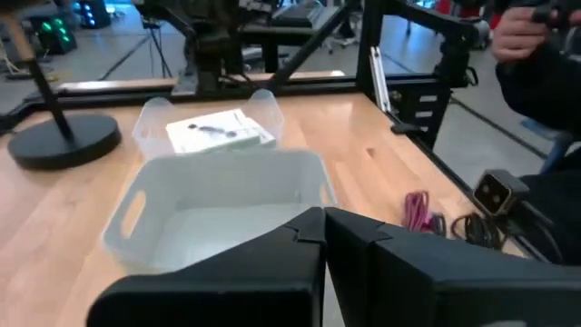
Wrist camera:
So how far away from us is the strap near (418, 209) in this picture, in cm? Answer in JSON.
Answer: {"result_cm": 37.2}
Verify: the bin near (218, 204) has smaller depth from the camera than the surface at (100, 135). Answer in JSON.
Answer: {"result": true}
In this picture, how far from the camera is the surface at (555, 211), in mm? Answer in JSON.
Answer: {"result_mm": 376}
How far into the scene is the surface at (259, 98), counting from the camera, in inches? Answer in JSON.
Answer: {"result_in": 19.9}
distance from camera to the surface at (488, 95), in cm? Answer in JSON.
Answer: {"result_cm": 302.6}
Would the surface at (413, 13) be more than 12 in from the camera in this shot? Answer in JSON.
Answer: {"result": true}
